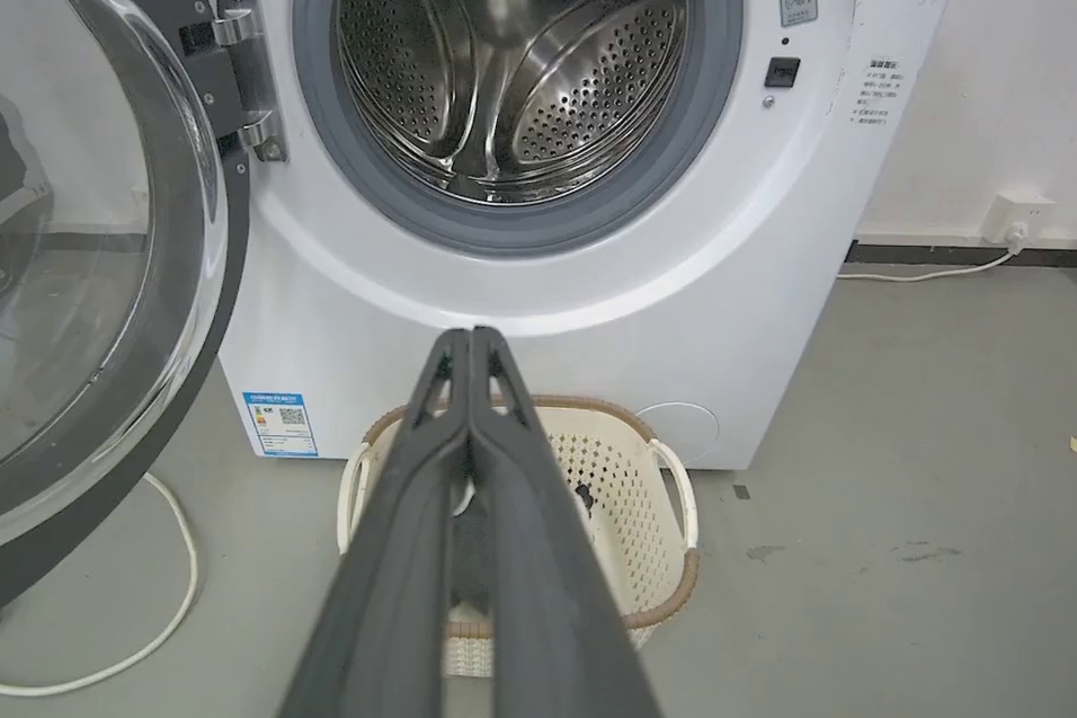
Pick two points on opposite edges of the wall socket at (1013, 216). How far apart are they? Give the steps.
Physical size ≈ 10.1 cm
Edges: (991, 206), (1040, 230)
Apparent size = √((1040 - 991)² + (230 - 206)²) = 55 px
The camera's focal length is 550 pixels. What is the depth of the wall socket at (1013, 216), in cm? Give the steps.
Depth = focal length · physical size / apparent size = 550 · 10.1 / 55 = 101.0 cm
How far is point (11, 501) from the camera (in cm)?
25.8
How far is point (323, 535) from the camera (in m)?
0.625
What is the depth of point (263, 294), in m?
0.528
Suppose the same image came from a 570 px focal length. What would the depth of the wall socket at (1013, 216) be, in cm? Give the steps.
Depth = focal length · physical size / apparent size = 570 · 10.1 / 55 = 104.7 cm
